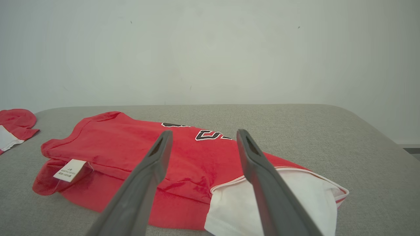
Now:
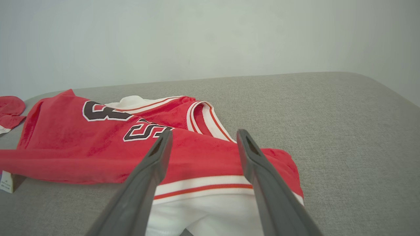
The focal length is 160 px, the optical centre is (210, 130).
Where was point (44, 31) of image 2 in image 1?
[60, 52]
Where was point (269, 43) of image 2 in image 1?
[262, 76]
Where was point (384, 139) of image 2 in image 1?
[353, 164]
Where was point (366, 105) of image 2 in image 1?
[341, 135]
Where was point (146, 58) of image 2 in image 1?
[152, 83]
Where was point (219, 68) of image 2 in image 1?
[217, 95]
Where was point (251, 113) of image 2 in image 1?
hidden
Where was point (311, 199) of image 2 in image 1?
hidden
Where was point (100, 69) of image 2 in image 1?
[108, 89]
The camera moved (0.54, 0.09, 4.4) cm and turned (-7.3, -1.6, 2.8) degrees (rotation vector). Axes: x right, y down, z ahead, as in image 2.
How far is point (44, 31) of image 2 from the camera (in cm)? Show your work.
Match in image 1: (60, 52)
Lens distortion: too large to triangulate
Depth by eye ≈ 55.0 cm
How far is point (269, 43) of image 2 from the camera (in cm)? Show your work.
Match in image 1: (262, 76)
Lens distortion: small
Without the rotation = (262, 76) rotated by (7.3, 1.6, -2.8) degrees = (267, 49)
Shift in y = 49 - 43 = 6 px, too small to triangulate
Depth by eye ≈ 52.9 cm
